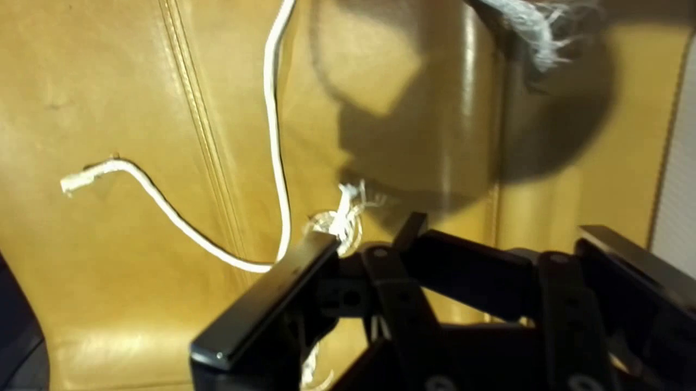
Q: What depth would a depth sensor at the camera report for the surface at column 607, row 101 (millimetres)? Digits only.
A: 262
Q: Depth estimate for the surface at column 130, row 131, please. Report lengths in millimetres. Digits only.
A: 313
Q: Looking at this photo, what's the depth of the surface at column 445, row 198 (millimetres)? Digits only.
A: 298
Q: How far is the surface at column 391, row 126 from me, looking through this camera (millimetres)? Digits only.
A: 285
